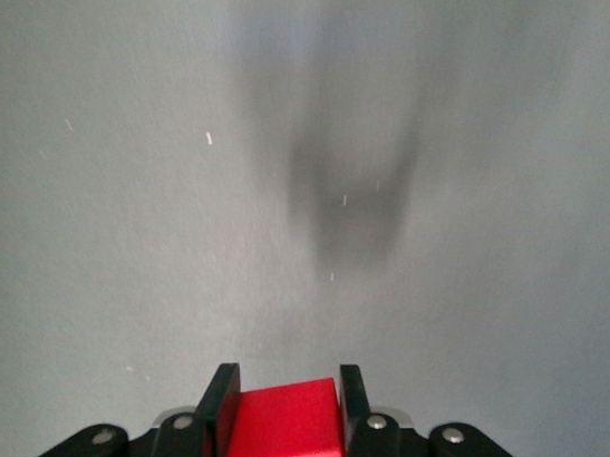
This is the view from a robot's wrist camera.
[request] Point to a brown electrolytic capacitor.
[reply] This photo doesn't show any brown electrolytic capacitor.
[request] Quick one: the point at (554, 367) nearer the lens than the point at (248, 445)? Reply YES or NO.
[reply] NO
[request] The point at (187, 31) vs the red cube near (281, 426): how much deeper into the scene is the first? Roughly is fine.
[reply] Around 5 cm
